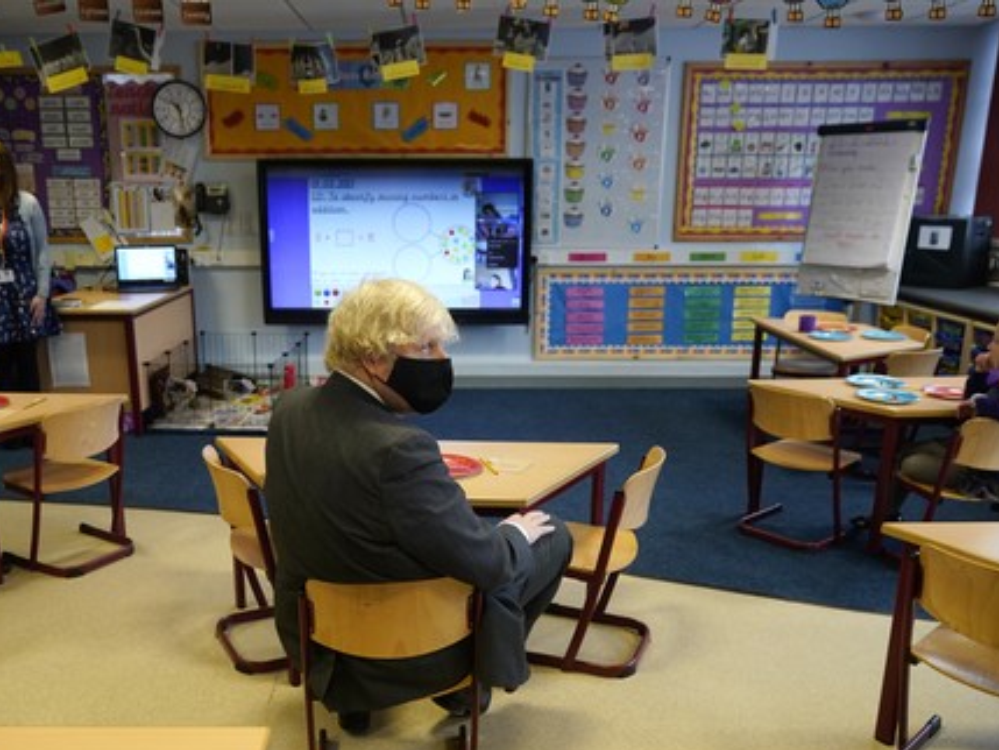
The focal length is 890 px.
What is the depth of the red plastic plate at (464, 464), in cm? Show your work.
Edges: (442, 458), (485, 466)
Physical size ≈ 14.4 cm
Size in pixels = sqrt((485 - 442)^2 + (466 - 458)^2) = 44 px
Distance = focal length * physical size / size in pixels = 890 * 14.4 / 44 = 291.3 cm
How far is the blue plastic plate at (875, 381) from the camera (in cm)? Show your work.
Edges: (845, 379), (905, 382)
Physical size ≈ 27.3 cm
Size in pixels = sqrt((905 - 845)^2 + (382 - 379)^2) = 60 px
Distance = focal length * physical size / size in pixels = 890 * 27.3 / 60 = 404.9 cm
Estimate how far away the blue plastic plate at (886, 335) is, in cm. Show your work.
Edges: (860, 334), (907, 337)
Physical size ≈ 27.1 cm
Size in pixels = sqrt((907 - 860)^2 + (337 - 334)^2) = 47 px
Distance = focal length * physical size / size in pixels = 890 * 27.1 / 47 = 513.2 cm
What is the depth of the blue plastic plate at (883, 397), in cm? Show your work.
Edges: (856, 395), (919, 397)
Physical size ≈ 26.9 cm
Size in pixels = sqrt((919 - 856)^2 + (397 - 395)^2) = 63 px
Distance = focal length * physical size / size in pixels = 890 * 26.9 / 63 = 380.0 cm
